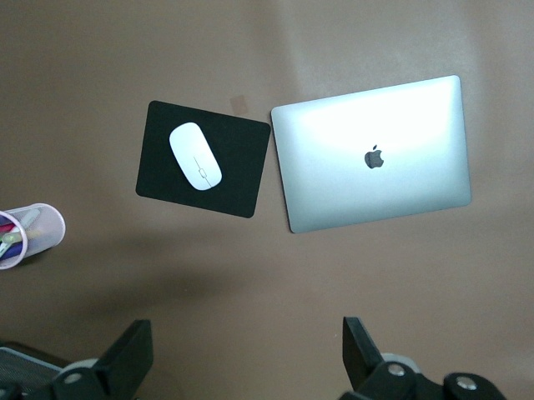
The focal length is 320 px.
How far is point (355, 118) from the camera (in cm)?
51.8
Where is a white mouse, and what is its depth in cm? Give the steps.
Pixel: (192, 150)
Edge pixels: (179, 125), (209, 188)
Size in the image = sqrt((209 - 179)^2 + (188 - 125)^2) = 70 px
Real size: about 11.1 cm
Depth = focal length * real size / size in the image = 320 * 11.1 / 70 = 50.7 cm
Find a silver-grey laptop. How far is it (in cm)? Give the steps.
Pixel: (380, 153)
Edge pixels: (281, 170), (465, 139)
Size in the image = sqrt((465 - 281)^2 + (170 - 139)^2) = 187 px
Real size: about 30.0 cm
Depth = focal length * real size / size in the image = 320 * 30.0 / 187 = 51.3 cm
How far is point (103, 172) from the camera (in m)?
0.551
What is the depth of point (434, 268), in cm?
55.4
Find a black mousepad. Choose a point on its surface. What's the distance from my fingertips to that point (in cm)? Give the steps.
Where the fingertips would meet: pixel (249, 325), depth: about 16.4 cm
Black mousepad: pixel (238, 141), depth: about 53.5 cm
Ahead = object depth - fingertip depth = 53.5 - 16.4 = 37.1 cm
Right of the fingertips: about -4.2 cm
Down from the fingertips: about -16.5 cm
Straight-line distance = sqrt(ahead^2 + right^2 + down^2) = sqrt(37.1^2 + (-4.2)^2 + (-16.5)^2) = 40.8 cm
